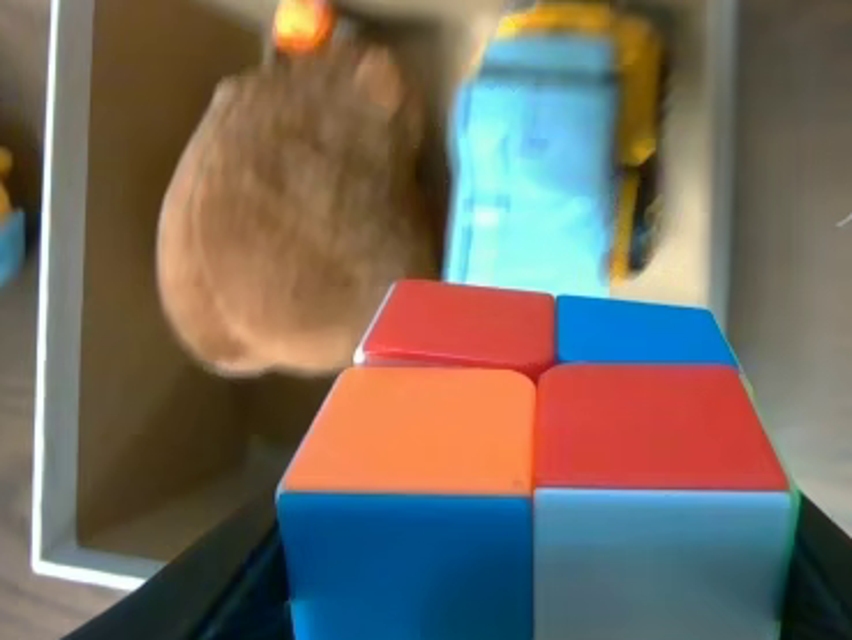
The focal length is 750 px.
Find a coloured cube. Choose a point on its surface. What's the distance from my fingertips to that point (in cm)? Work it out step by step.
Where the fingertips would meet: pixel (527, 531), depth ~ 9.5 cm
Coloured cube: pixel (405, 490), depth ~ 7.1 cm
Ahead = object depth - fingertip depth = 7.1 - 9.5 = -2.4 cm
Right of the fingertips ~ -1.2 cm
Down from the fingertips ~ -1.2 cm
Total distance = sqrt(ahead**2 + right**2 + down**2) = sqrt((-2.4)**2 + (-1.2)**2 + (-1.2)**2) = 2.9 cm
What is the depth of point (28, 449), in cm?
33.5
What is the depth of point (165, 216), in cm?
21.4
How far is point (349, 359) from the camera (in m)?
0.230
